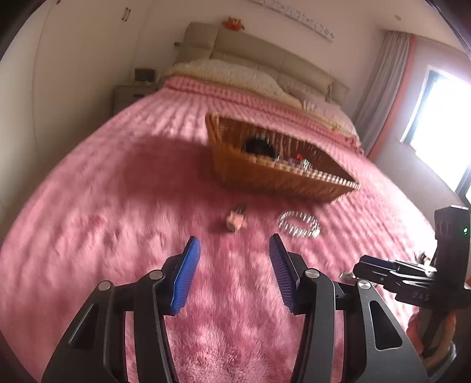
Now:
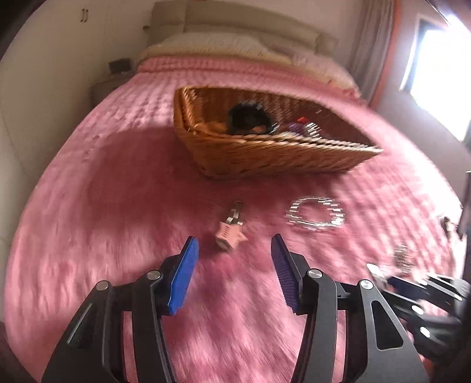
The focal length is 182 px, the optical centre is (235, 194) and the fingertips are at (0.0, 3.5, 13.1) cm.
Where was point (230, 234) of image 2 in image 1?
[235, 221]
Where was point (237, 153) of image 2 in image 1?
[249, 169]
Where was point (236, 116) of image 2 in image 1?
[248, 145]
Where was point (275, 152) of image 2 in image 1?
[276, 174]
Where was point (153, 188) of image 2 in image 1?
[181, 182]
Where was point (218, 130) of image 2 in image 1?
[237, 151]
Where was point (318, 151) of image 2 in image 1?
[307, 179]
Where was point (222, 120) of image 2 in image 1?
[237, 146]
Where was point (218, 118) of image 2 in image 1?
[235, 144]
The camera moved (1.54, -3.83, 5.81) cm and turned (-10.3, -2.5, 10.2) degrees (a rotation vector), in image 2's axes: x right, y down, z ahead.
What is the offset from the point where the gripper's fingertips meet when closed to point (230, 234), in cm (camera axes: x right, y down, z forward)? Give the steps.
In image 1: (235, 221)
Lens distortion: small
With the camera's turn undone = (235, 221) rotated by (10.3, 2.5, -10.2) degrees = (245, 187)
Parallax in y = 187 − 234 = -47 px
Pixels from centre = 187 − 194 = -7 px
Depth = (focal length × move down − pixels from centre × move ahead) ÷ parallax = (182 × (-3.83) − (-7) × 5.81) ÷ (-47) = (-697.06 − (-40.67)) ÷ (-47) = -656.39 ÷ (-47) = 14.0 cm
Right of the camera = (x − centre x) × depth ÷ focal length = (230 − 235) × 14.0 ÷ 182 = -0.4 cm
Down from the camera = (y − centre y) × depth ÷ focal length = (234 − 194) × 14.0 ÷ 182 = 3.1 cm
Offset = (right, down, depth) − fingertips = (-0.4, 3.1, 14.0) − (0.0, 3.5, 13.1) = (-0.4, -0.4, 0.9) cm
If I closed now, would that point be between the fingertips? maybe
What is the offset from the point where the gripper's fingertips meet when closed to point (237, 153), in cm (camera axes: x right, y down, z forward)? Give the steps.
In image 1: (249, 169)
Lens distortion: small
With the camera's turn undone = (249, 169) rotated by (10.3, 2.5, -10.2) degrees = (250, 131)
Parallax in y = 131 − 153 = -22 px
Pixels from centre = 131 − 194 = -63 px
Depth = (focal length × move down − pixels from centre × move ahead) ÷ parallax = (182 × (-3.83) − (-63) × 5.81) ÷ (-22) = (-697.06 − (-366.03)) ÷ (-22) = -331.03 ÷ (-22) = 15.0 cm
Right of the camera = (x − centre x) × depth ÷ focal length = (237 − 235) × 15.0 ÷ 182 = 0.2 cm
Down from the camera = (y − centre y) × depth ÷ focal length = (153 − 194) × 15.0 ÷ 182 = -3.4 cm
Offset = (right, down, depth) − fingertips = (0.2, -3.4, 15.0) − (0.0, 3.5, 13.1) = (0.2, -6.9, 1.9) cm
If I closed now, would that point be between the fingertips? no
